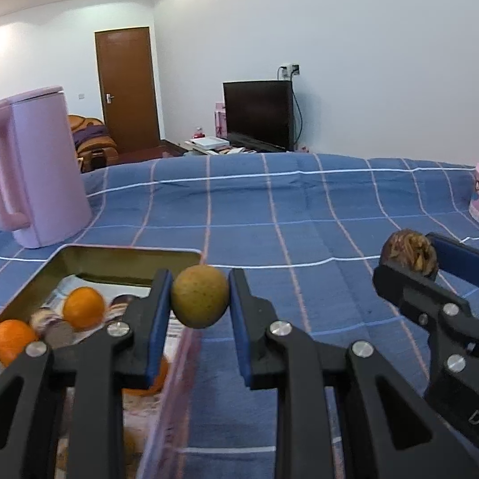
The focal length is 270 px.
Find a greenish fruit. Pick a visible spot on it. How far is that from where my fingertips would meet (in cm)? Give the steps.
Where the fingertips would meet: pixel (198, 279), depth ≈ 13.1 cm
Greenish fruit: pixel (199, 296), depth ≈ 10.4 cm
Ahead = object depth − fingertip depth = 10.4 − 13.1 = -2.7 cm
Right of the fingertips ≈ 0.0 cm
Down from the fingertips ≈ 0.0 cm
Total distance = √(ahead² + right² + down²) = √((-2.7)² + 0.0² + 0.0²) = 2.7 cm
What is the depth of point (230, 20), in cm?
193.5
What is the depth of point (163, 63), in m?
3.706
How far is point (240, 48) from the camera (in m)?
1.954
